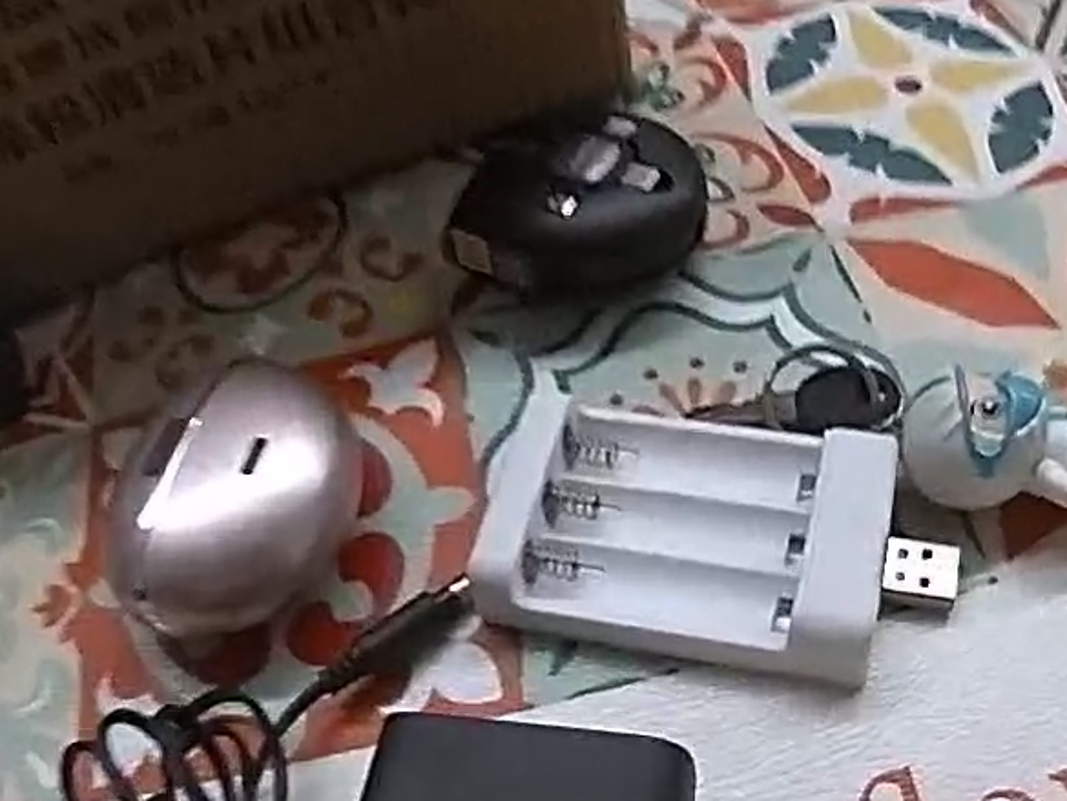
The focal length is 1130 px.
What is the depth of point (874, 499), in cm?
19.3
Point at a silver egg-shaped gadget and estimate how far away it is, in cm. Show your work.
Position in the image: (236, 524)
Endpoints: (125, 607), (348, 416)
Apparent size = sqrt((348 - 125)^2 + (607 - 416)^2) = 294 px
True size ≈ 5.6 cm
Distance = focal length * true size / apparent size = 1130 * 5.6 / 294 = 21.5 cm
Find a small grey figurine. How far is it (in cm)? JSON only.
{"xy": [1020, 442], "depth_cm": 18.7}
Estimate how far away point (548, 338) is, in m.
0.247
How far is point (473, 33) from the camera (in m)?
0.257
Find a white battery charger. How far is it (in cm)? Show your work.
Position in the image: (692, 542)
Endpoints: (489, 496), (956, 575)
Apparent size = sqrt((956 - 489)^2 + (575 - 496)^2) = 474 px
True size ≈ 8.7 cm
Distance = focal length * true size / apparent size = 1130 * 8.7 / 474 = 20.7 cm
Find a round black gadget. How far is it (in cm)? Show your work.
Position in the image: (582, 205)
Endpoints: (444, 233), (708, 185)
Apparent size = sqrt((708 - 444)^2 + (233 - 185)^2) = 268 px
True size ≈ 5.9 cm
Distance = focal length * true size / apparent size = 1130 * 5.9 / 268 = 24.9 cm
